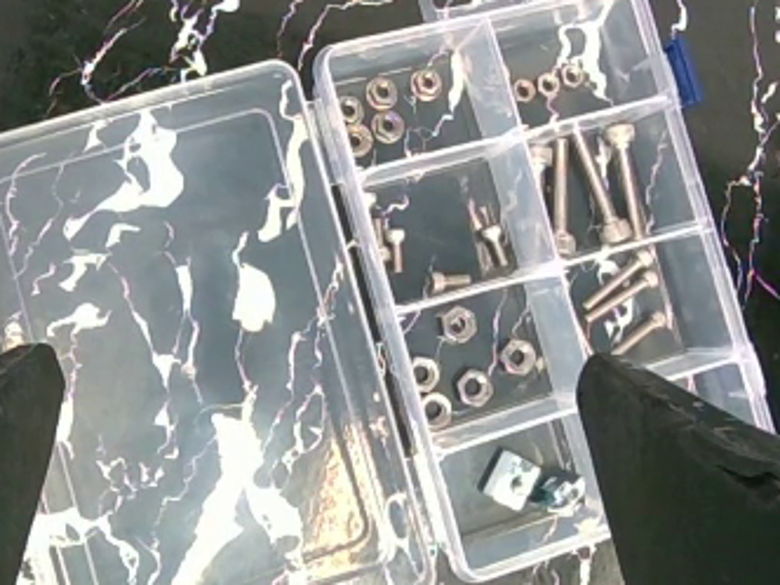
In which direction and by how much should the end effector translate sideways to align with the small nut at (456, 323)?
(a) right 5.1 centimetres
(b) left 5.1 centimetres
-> (a)
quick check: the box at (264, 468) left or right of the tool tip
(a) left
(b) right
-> (a)
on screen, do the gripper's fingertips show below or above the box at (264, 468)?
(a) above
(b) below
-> (a)
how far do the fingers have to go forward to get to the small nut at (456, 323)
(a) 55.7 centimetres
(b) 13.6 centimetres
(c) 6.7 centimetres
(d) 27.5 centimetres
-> (b)
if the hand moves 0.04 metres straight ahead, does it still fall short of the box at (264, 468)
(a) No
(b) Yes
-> (b)
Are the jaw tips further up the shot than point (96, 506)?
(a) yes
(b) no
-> (a)
